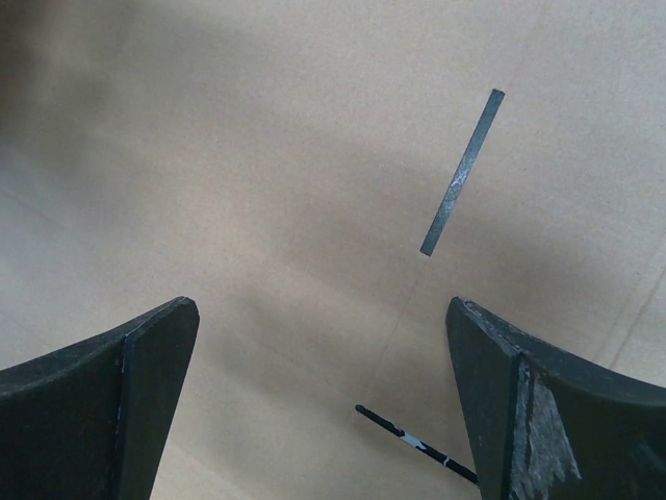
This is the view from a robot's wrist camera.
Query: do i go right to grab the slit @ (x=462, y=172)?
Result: Yes
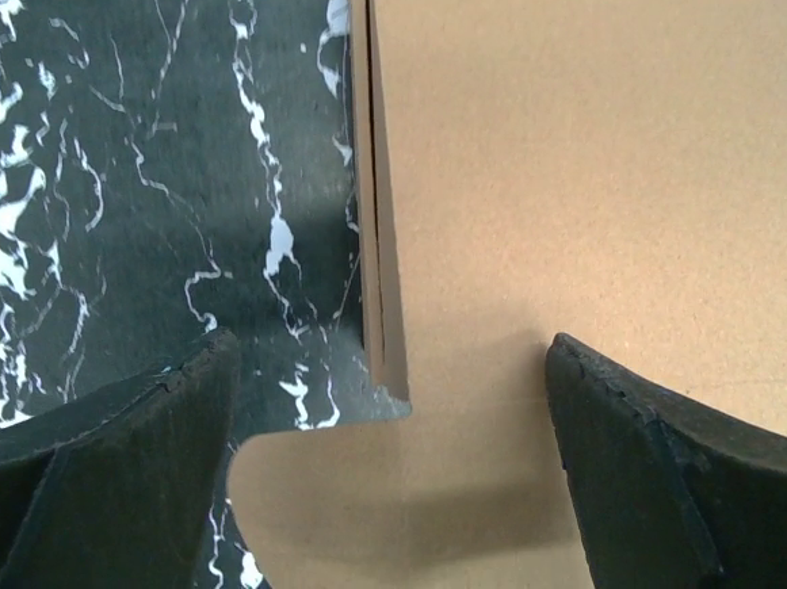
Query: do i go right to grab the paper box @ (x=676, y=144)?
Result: Yes
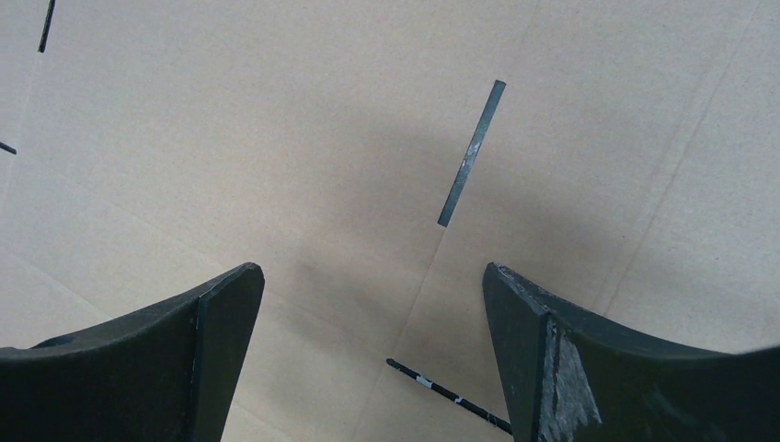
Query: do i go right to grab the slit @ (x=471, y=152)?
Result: Yes
